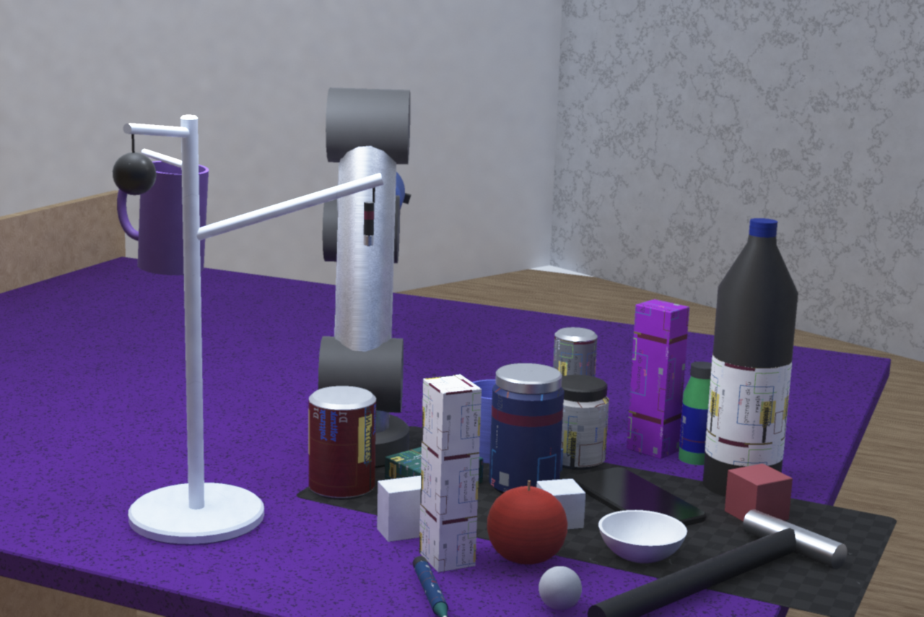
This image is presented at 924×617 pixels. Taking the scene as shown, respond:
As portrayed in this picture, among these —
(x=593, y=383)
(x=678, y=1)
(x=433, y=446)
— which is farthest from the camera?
(x=678, y=1)

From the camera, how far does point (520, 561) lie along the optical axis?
53.24 inches

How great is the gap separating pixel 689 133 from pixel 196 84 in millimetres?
2034

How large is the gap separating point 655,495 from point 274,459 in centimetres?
44.9

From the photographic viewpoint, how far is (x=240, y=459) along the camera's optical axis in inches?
64.18

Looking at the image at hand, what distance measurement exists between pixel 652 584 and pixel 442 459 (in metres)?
0.228

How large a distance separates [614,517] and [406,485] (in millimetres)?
218

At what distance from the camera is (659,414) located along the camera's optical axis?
5.450 feet

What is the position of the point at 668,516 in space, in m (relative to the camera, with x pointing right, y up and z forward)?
(0.213, -0.214, 1.424)

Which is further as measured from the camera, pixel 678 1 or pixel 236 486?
pixel 678 1

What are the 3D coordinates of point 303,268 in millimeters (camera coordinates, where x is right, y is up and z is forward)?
(-631, 160, 5492)

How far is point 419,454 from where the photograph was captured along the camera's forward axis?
1.574m

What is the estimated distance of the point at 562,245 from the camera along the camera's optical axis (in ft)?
20.861

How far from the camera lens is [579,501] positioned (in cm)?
145.2

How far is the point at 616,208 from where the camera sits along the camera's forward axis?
6.074 meters

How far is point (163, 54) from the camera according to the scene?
4.888 m

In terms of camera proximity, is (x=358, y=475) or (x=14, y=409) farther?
(x=14, y=409)
